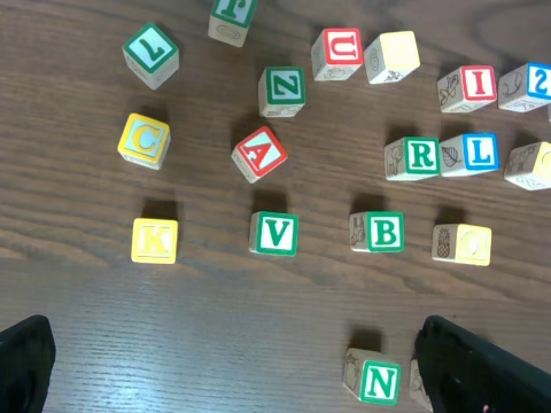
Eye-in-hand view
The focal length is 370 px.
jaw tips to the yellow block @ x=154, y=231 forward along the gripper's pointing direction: 15cm.
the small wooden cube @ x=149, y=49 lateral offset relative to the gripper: Left by 6cm.
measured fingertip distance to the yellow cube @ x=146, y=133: 20cm.
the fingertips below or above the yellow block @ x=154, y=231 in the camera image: Below.
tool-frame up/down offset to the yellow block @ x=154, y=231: Down by 6cm.
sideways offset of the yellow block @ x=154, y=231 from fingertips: Left by 5cm.
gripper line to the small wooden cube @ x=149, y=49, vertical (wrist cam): Up by 6cm.
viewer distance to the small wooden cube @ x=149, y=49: 27cm.
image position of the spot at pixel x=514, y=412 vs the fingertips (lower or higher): Lower.
